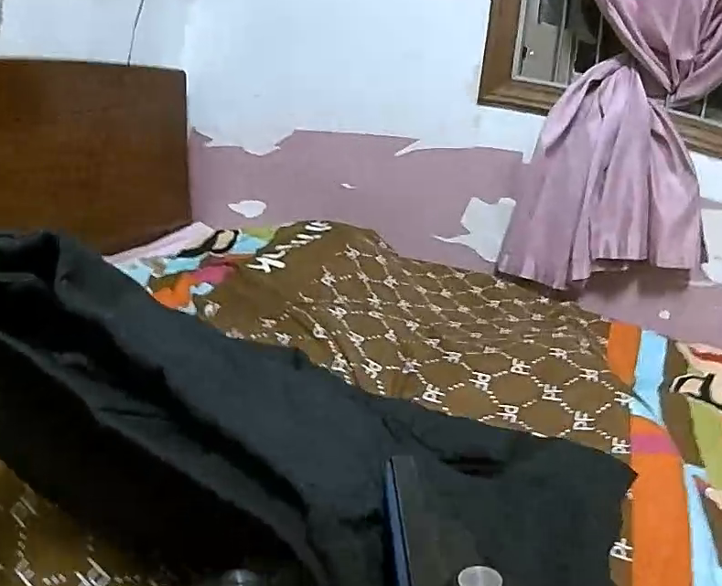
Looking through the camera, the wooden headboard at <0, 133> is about 3.2 feet away.
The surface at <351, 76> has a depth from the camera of 4.8 feet.
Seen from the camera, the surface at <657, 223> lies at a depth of 3.9 feet.
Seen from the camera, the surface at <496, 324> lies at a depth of 3.7 feet.
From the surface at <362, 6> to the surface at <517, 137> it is 1.8 feet.
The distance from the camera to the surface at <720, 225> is 3.9 feet.
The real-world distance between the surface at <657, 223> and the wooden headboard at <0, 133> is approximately 4.9 feet.
